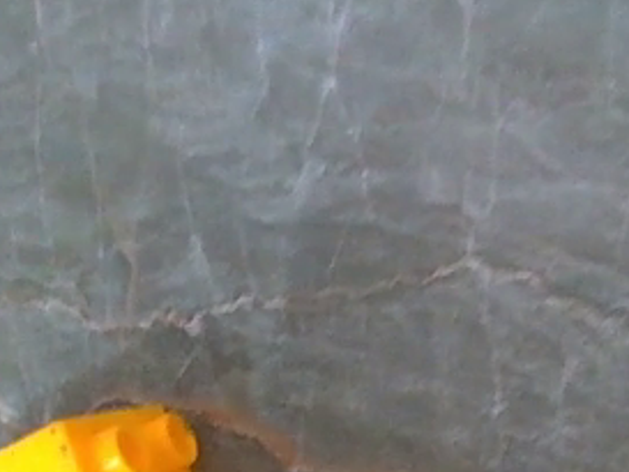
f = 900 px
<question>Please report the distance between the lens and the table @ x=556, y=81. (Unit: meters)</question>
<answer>Somewhere near 0.143 m.</answer>
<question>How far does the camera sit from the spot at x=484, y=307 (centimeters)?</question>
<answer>Depth: 14.3 cm.</answer>
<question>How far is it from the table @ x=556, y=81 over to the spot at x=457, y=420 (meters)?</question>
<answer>Best guess: 0.057 m.</answer>
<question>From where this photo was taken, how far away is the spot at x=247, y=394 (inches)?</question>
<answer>I'd estimate 6.0 in.</answer>
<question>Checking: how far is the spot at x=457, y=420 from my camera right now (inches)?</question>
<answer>5.6 in or so.</answer>
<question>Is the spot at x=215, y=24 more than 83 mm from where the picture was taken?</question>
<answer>yes</answer>
